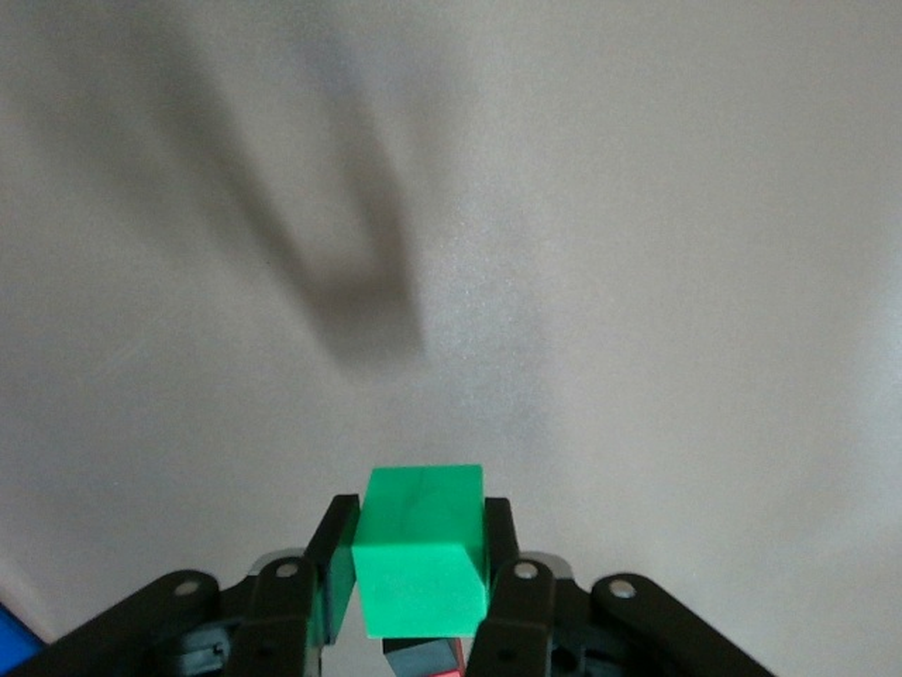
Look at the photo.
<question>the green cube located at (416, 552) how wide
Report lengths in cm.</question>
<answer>3.2 cm</answer>
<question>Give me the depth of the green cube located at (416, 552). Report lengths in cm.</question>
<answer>13.1 cm</answer>
